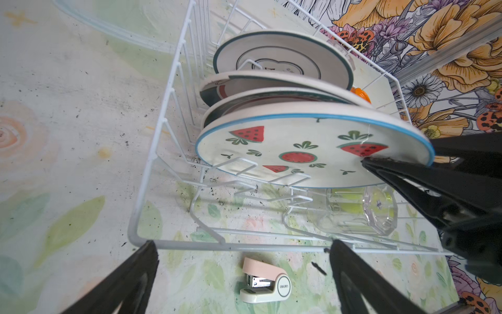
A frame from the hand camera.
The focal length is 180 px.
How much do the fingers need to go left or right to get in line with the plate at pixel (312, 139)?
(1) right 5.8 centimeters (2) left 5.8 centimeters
1
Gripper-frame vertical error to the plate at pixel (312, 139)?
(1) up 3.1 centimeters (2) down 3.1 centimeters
1
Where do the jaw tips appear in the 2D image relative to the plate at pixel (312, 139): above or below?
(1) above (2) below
2
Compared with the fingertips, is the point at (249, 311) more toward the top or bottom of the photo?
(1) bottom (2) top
1
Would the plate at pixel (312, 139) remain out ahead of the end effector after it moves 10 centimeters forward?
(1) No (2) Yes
1
